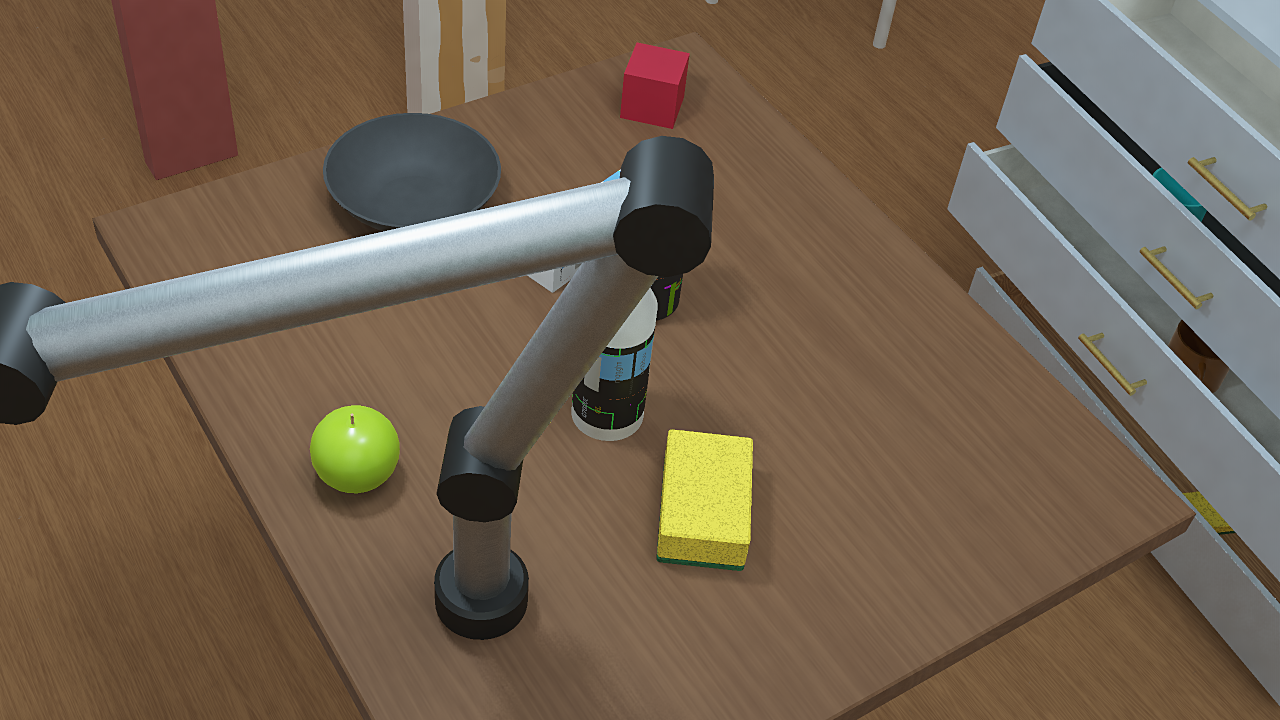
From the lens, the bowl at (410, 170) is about 1.46 meters away.
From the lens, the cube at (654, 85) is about 1.51 meters away.
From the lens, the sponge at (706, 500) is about 1.17 meters away.
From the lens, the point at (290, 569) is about 1.15 meters away.
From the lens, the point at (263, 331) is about 0.82 meters away.
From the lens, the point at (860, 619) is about 1.16 meters away.
